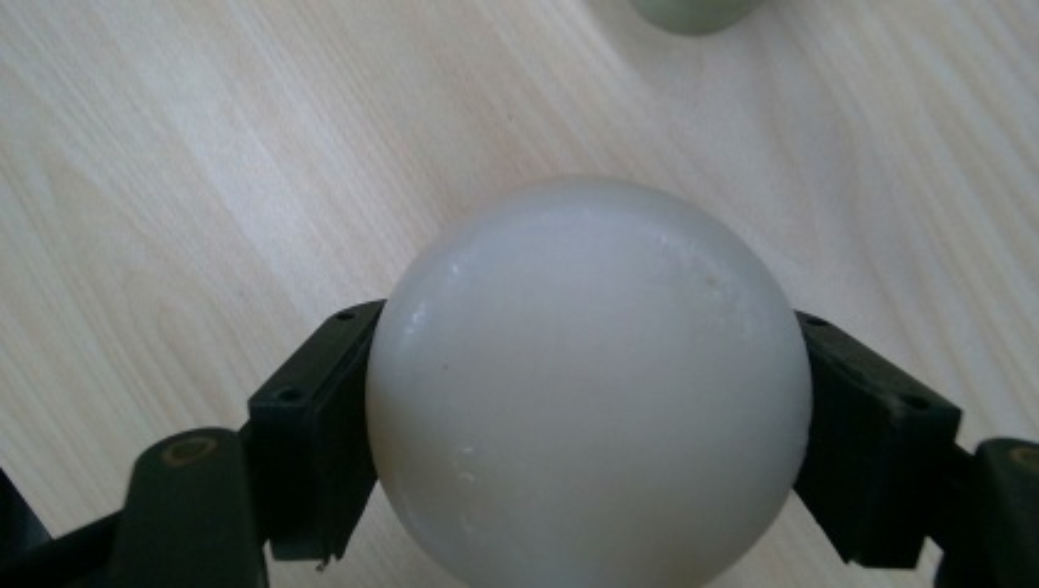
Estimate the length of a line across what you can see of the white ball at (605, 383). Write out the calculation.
True size ≈ 6.3 cm
Opposite edges: (368, 383), (809, 383)
Size in the image = 809 − 368 = 441 px
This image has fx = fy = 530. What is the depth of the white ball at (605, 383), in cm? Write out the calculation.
Distance = focal length × true size ÷ size in the image = 530 × 6.3 ÷ 441 = 7.6 cm
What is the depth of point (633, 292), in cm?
7.0
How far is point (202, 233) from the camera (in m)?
0.155
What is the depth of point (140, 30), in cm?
15.0
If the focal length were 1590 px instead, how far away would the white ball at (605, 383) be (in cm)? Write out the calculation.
Distance = focal length × true size ÷ size in the image = 1590 × 6.3 ÷ 441 = 22.7 cm
